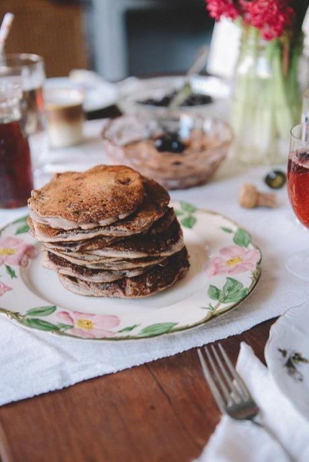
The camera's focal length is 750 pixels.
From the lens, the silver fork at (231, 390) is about 56.8cm away.
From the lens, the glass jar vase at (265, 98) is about 90.1cm away.
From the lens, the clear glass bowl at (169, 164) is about 83.8cm away.
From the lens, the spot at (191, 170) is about 84.8cm away.
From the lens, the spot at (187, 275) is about 69.1cm away.
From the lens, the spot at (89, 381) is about 59.3cm away.
